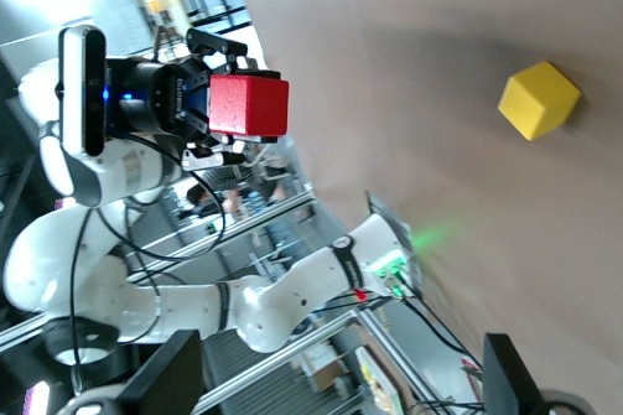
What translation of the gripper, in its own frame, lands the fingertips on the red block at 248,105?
left 8.8 centimetres, up 8.4 centimetres, forward 21.6 centimetres
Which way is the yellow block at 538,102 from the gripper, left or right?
right
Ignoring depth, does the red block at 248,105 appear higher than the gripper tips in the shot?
yes
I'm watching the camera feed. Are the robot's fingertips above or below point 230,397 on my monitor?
above
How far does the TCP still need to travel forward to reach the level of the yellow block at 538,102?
28.5 centimetres
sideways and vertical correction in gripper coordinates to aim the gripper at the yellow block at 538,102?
right 15.8 centimetres, up 8.9 centimetres
